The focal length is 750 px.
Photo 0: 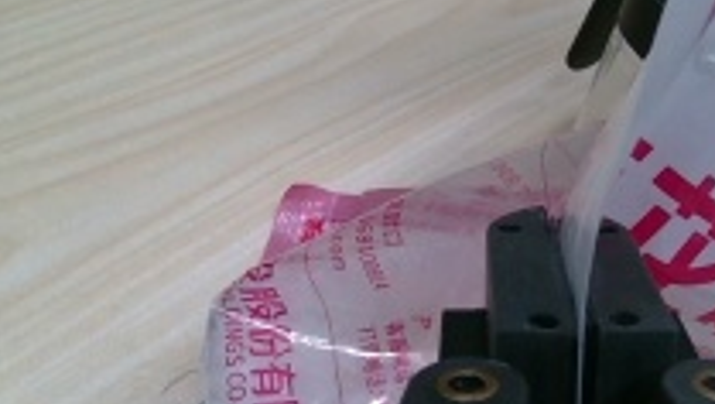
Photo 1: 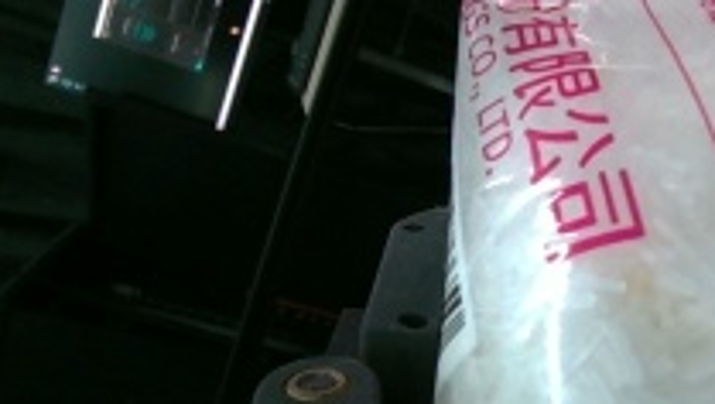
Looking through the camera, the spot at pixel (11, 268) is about 95.0 inches away.
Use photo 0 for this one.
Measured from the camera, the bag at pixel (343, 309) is 5.0 inches away.
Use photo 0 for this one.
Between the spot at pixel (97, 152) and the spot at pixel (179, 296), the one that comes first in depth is the spot at pixel (179, 296).
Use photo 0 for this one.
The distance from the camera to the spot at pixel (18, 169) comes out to 9.0 inches.
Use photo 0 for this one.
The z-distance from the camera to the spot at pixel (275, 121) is 10.0 inches.
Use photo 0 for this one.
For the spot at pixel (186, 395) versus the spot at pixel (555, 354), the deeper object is the spot at pixel (186, 395).
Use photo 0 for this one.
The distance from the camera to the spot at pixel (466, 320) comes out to 3.7 inches.
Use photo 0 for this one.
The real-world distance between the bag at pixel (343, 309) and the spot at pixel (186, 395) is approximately 3.0 inches.
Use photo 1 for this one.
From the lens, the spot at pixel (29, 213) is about 93.5 inches away.
